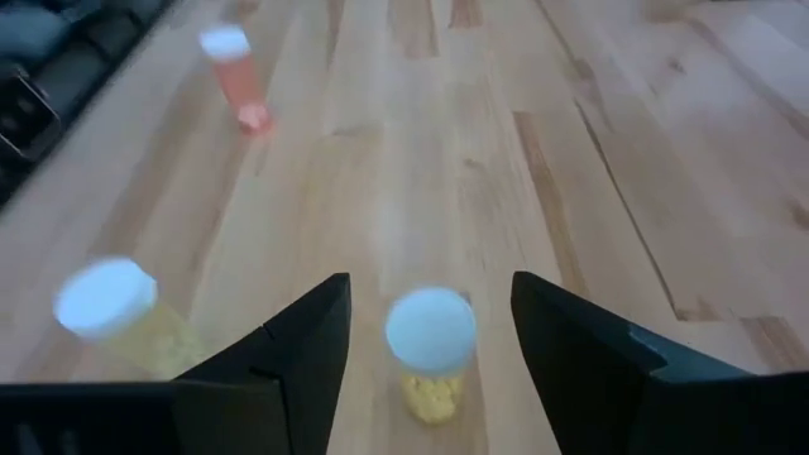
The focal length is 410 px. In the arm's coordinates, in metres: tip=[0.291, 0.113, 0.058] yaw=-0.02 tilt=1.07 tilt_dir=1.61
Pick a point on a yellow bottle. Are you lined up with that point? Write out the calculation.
Yellow bottle: at (431, 348)
Spot straight below the gripper: (442, 316)
Gap right in the image: about -0.004 m
Gap up in the image: about -0.009 m
Image right, in the arm's axes = (cos(yaw), sin(yaw)) = (cos(-0.02), sin(-0.02)) = (1.000, -0.020)
Image up, in the arm's axes = (-sin(yaw), cos(yaw)) = (0.020, 1.000)
Move = gap right * image right + gap up * image up = -0.004 * (1.000, -0.020) + (-0.009) * (0.020, 1.000) = (-0.004, -0.009) m
Target = tip + move = (0.291, 0.113) + (-0.004, -0.009) = (0.287, 0.104) m
Distance to move = sqrt((-0.004)^2 + (-0.009)^2) = 0.010 m
Lined up (within 0.02 m)? 0.010 < 0.02, so yes
